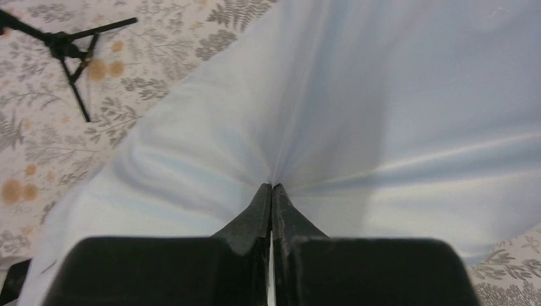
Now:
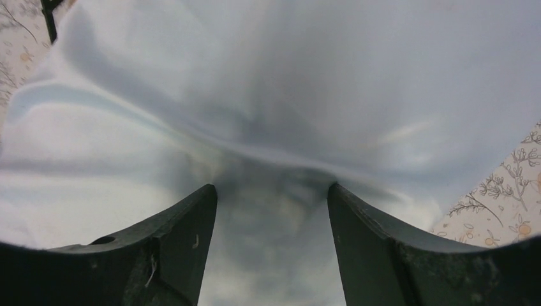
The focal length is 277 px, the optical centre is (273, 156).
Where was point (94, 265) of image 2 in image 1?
on the gripper
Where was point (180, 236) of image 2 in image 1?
on the gripper
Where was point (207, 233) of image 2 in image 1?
on the gripper
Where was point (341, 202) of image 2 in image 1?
on the gripper
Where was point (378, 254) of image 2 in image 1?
on the gripper
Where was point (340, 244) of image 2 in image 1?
on the gripper
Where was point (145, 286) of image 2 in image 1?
on the gripper
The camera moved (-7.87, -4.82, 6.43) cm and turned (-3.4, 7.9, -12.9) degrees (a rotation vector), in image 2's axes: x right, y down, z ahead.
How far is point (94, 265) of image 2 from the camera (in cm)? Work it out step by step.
Same point in image 1: it moves with the camera, so can't triangulate
Depth by eye ≈ 5.0 cm
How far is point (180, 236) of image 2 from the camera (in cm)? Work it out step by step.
Same point in image 1: it moves with the camera, so can't triangulate
Depth by eye ≈ 9.3 cm
